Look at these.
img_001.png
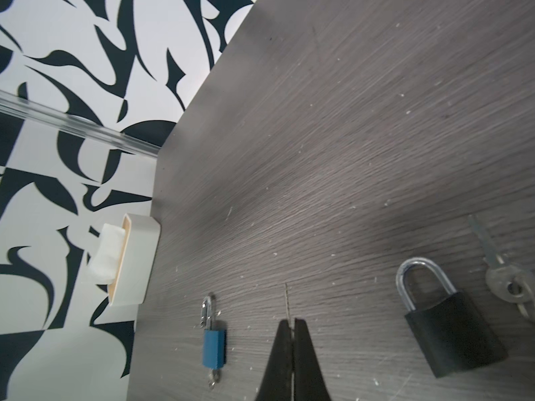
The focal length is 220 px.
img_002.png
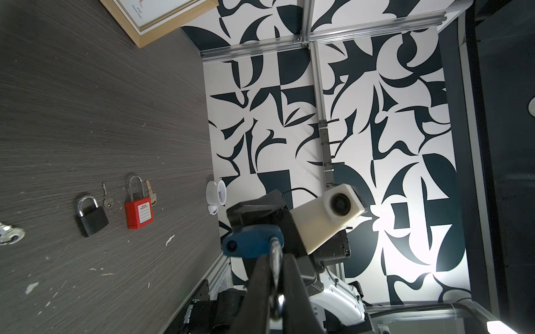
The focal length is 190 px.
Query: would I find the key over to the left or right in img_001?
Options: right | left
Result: right
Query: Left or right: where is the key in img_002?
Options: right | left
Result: left
